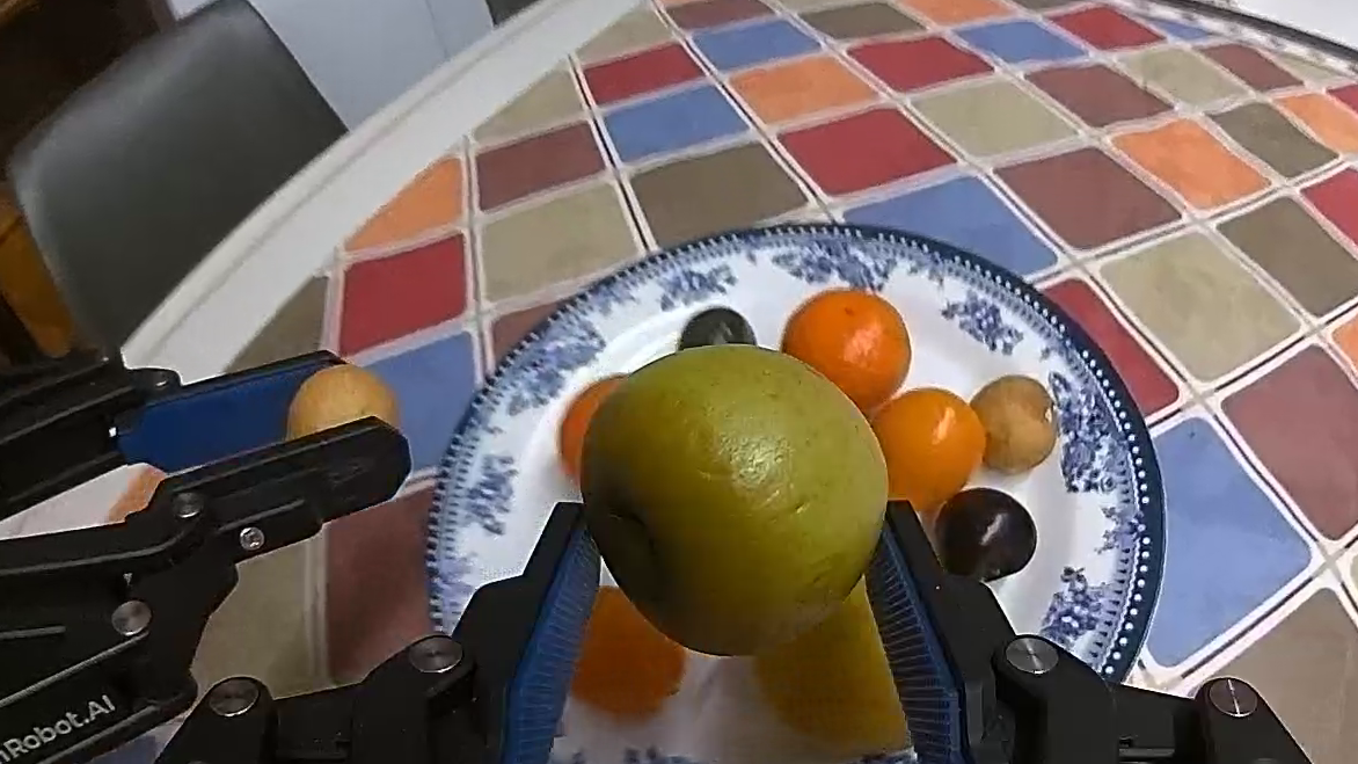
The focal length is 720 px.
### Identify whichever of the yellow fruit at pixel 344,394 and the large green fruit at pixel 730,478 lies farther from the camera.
The yellow fruit is farther.

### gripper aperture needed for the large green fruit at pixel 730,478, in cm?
Somewhere near 4.6 cm.

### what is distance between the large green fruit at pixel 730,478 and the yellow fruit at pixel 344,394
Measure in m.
Close to 0.096 m.

